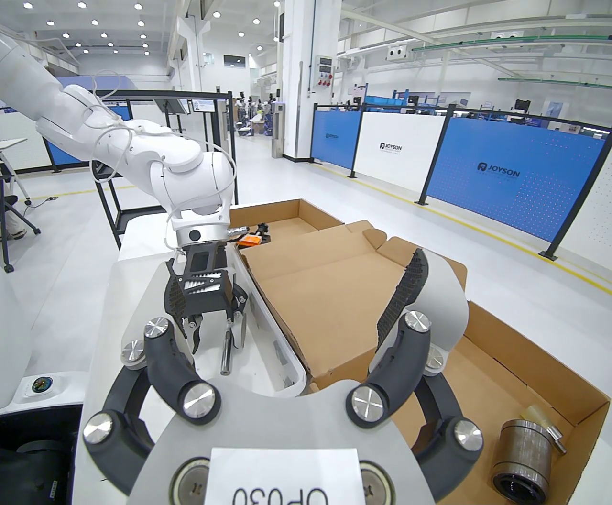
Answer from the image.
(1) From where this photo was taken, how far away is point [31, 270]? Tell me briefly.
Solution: The distance from the camera to point [31, 270] is 162.4 cm.
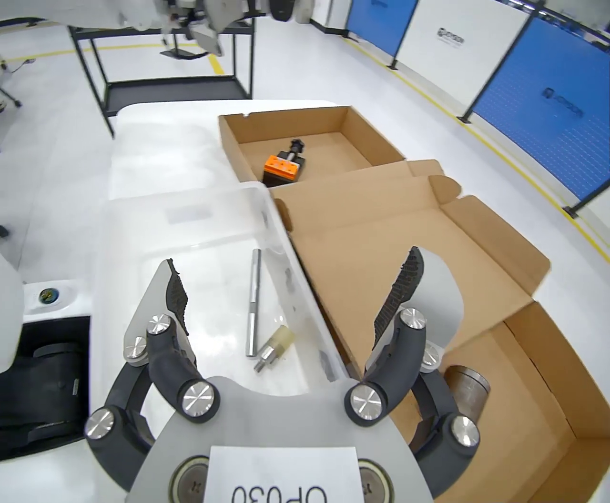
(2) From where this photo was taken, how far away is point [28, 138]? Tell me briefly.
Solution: The distance from the camera to point [28, 138] is 146.6 cm.
